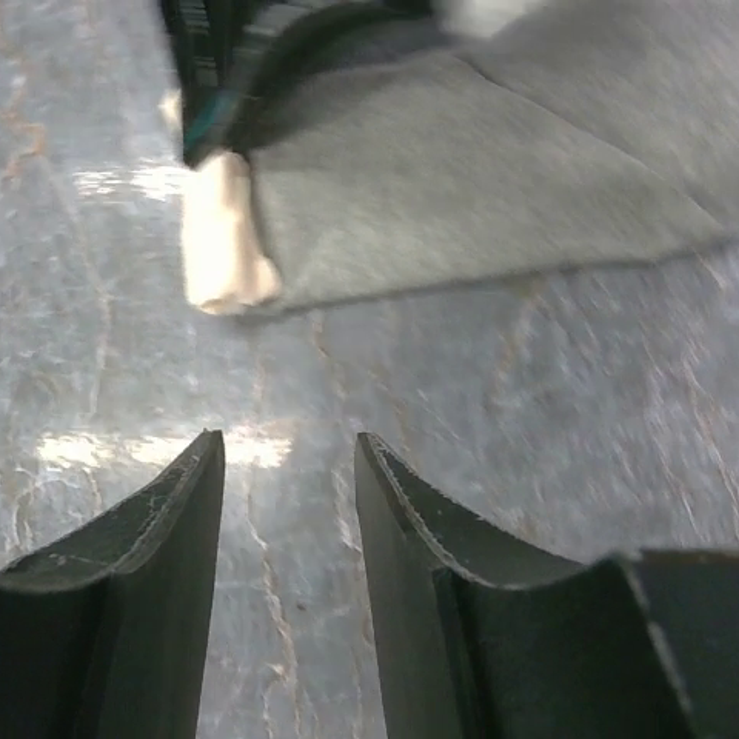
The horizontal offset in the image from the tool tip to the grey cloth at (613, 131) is 13.0 centimeters to the right.
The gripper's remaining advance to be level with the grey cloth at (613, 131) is 14.7 centimeters.
